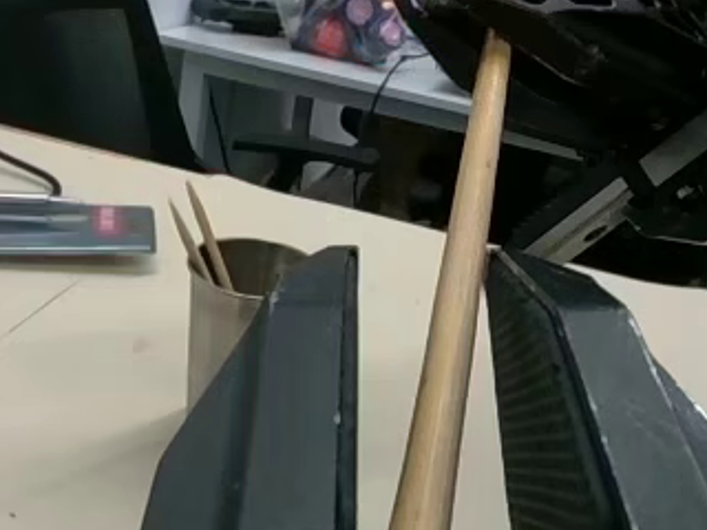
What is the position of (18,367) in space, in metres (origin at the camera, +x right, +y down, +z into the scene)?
(-0.172, 0.053, 0.452)

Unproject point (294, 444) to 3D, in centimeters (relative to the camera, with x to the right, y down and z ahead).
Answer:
(-0.4, 1.3, 6.6)

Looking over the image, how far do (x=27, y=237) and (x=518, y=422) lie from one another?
1.715 ft

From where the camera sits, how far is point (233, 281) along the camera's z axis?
0.43 m

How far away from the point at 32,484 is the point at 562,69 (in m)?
0.30

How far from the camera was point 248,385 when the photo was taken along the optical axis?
72 millimetres

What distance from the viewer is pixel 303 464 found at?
65mm

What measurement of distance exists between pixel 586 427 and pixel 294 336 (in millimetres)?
25

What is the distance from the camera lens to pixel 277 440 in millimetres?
66

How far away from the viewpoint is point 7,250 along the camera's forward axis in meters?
0.54

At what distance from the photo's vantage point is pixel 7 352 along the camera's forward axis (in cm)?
46.4

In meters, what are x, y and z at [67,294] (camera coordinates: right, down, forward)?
(-0.174, 0.018, 0.534)

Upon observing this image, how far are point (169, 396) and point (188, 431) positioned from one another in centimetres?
39.0

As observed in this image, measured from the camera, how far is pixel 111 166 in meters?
0.75

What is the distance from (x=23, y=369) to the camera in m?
0.45

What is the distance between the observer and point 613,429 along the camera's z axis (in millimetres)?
66
